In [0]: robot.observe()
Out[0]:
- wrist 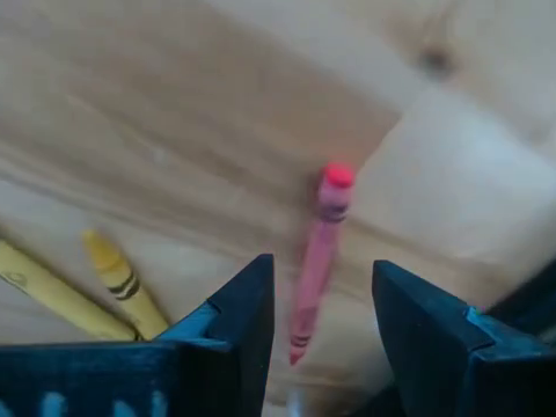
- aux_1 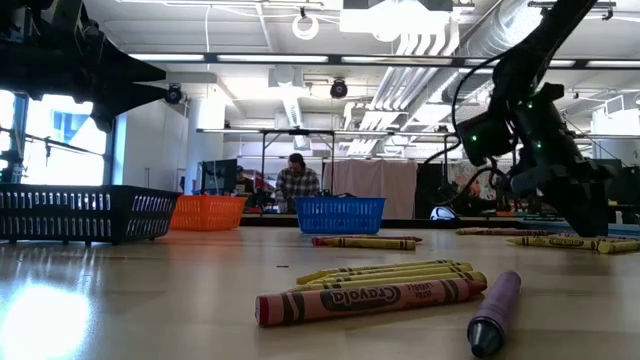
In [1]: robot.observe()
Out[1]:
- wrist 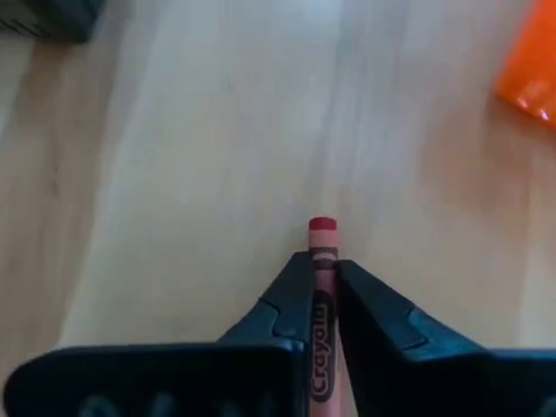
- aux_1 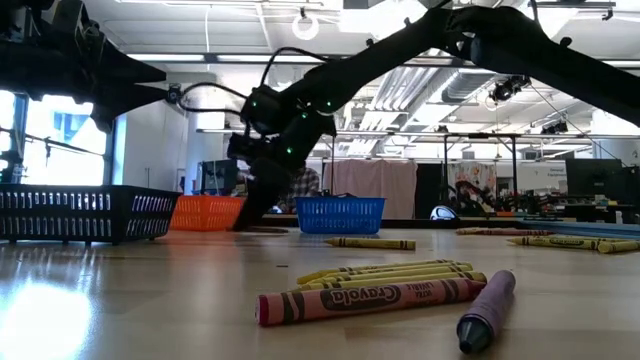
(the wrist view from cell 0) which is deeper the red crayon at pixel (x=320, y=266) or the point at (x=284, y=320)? Measured from the camera, the farther of the red crayon at pixel (x=320, y=266) and the point at (x=284, y=320) is the point at (x=284, y=320).
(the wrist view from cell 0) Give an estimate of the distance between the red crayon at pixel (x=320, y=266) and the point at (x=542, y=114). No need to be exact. The segment joining the red crayon at pixel (x=320, y=266) and the point at (x=542, y=114) has a length of 7 cm.
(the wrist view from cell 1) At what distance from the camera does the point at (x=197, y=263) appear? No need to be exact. From where the picture was taken, the point at (x=197, y=263) is about 12 cm away.
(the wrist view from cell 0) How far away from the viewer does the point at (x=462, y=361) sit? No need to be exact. The range from the camera to the point at (x=462, y=361) is 6 cm.
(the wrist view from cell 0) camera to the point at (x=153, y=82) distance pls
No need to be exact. The point at (x=153, y=82) is at a depth of 9 cm.
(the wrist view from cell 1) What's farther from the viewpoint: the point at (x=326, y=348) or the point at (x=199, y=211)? Between the point at (x=326, y=348) and the point at (x=199, y=211), the one lying at greater depth is the point at (x=199, y=211).
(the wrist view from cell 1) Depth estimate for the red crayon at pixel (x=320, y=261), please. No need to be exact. The camera is separated from the red crayon at pixel (x=320, y=261) by 10 cm.
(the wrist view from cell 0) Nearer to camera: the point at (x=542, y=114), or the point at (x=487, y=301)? Out of the point at (x=542, y=114) and the point at (x=487, y=301), closest to the camera is the point at (x=542, y=114).
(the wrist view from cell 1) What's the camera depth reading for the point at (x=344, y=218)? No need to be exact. The point at (x=344, y=218) has a depth from the camera of 12 cm.
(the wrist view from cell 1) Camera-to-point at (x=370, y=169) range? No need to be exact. The camera is separated from the point at (x=370, y=169) by 12 cm.
